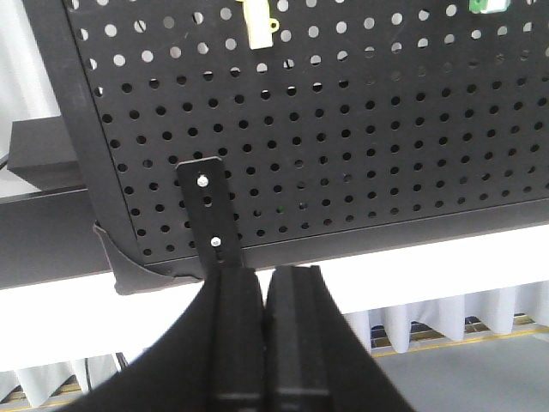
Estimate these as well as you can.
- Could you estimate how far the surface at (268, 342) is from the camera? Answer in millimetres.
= 83
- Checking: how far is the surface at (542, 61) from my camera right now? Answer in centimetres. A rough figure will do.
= 26
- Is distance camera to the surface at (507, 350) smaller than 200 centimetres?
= Yes.
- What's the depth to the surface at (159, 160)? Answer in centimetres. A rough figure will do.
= 27
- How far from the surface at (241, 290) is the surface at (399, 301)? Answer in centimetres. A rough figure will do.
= 24
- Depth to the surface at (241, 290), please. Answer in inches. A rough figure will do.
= 4
